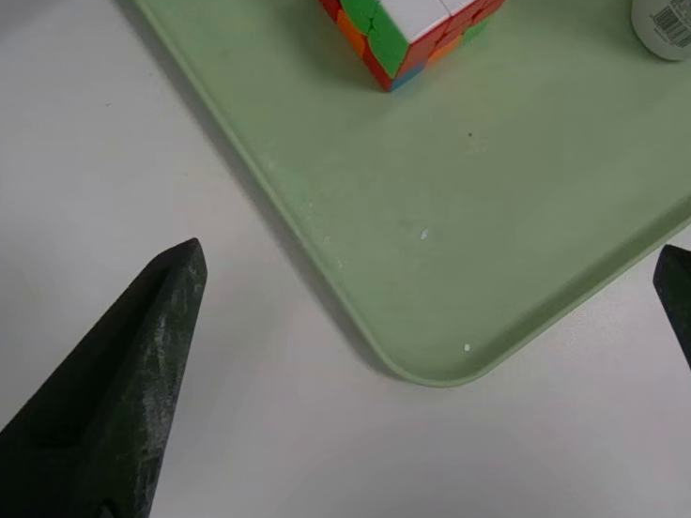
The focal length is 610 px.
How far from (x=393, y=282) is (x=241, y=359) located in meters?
0.07

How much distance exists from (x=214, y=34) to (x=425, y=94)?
0.302 ft

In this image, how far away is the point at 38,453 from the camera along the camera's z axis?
74 mm

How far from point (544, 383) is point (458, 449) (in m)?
0.05

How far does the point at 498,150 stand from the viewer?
0.870 feet

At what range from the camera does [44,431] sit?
7.8 centimetres

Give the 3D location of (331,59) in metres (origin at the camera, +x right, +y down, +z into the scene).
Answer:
(-0.005, -0.085, 0.262)

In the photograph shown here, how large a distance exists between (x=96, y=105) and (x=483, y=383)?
201mm

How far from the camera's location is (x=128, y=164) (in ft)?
0.84

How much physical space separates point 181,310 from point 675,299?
3.67 inches

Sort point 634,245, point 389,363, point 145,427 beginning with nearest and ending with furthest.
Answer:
point 145,427 < point 389,363 < point 634,245

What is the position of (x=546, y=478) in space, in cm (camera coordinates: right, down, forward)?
(9.0, 9.8, 26.2)

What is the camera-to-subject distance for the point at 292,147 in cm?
25.9

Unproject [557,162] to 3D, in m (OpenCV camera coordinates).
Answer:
(0.095, -0.043, 0.267)

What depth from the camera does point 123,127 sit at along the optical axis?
25.7 centimetres

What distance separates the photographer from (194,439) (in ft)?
0.83

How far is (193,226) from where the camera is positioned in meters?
0.26

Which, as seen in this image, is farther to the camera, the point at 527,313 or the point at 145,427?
the point at 527,313

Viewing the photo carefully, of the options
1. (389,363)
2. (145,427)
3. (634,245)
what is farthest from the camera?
(634,245)

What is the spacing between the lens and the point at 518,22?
0.27 m

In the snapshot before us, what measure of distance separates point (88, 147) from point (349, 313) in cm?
12.6

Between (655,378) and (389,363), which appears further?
(655,378)

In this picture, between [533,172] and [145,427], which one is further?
[533,172]
